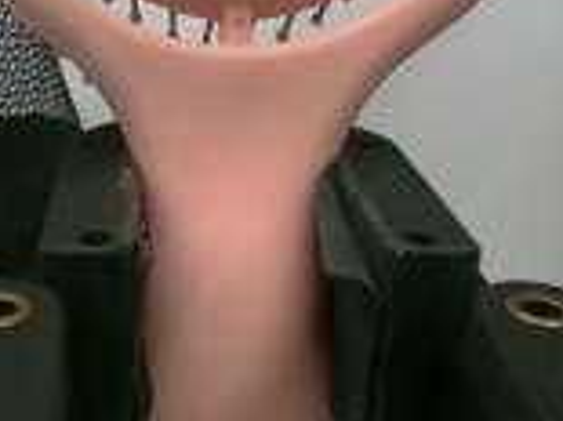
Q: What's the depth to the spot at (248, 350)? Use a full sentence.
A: Relative to the camera, the spot at (248, 350) sits at a depth of 9.0cm.
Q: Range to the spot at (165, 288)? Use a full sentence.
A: The distance from the camera to the spot at (165, 288) is 9.1cm.
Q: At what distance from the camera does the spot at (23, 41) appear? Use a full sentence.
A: The distance from the camera to the spot at (23, 41) is 21.4cm.
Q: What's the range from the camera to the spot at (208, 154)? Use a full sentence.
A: In this image, the depth of the spot at (208, 154) is roughly 9.3cm.
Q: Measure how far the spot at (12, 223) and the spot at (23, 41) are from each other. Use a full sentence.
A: The distance separating the spot at (12, 223) and the spot at (23, 41) is roughly 5.4cm.
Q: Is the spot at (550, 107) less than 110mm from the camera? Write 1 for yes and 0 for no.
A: 0
